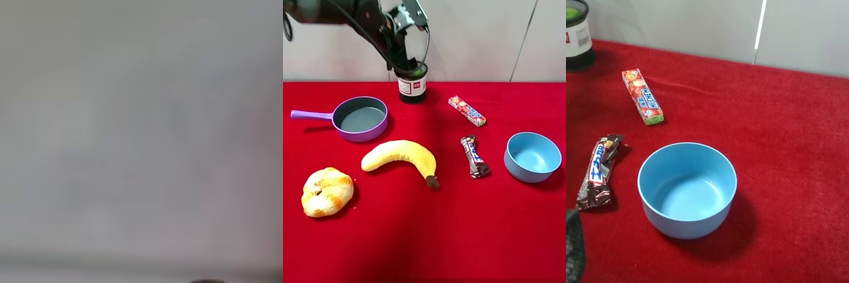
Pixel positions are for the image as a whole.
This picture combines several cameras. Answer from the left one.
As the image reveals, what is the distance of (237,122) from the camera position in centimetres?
27.5

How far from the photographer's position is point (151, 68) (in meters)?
0.28

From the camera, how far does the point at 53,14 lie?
0.28 metres

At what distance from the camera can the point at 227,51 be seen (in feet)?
0.88

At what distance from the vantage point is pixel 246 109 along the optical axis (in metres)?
0.27

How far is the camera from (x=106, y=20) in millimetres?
278

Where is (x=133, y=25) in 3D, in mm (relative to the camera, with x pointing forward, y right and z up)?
(276, -3, 41)

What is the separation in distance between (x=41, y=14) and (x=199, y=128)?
70 mm

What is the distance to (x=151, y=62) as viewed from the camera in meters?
0.28

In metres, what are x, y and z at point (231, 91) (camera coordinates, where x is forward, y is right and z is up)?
(0.272, 0.031, 0.017)

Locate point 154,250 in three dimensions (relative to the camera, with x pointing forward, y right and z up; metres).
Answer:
(0.296, 0.005, -0.040)

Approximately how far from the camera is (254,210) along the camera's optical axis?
28.3 cm

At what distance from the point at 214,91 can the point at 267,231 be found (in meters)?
0.06

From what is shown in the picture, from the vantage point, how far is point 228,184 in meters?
0.28

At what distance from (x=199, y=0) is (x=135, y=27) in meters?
0.03
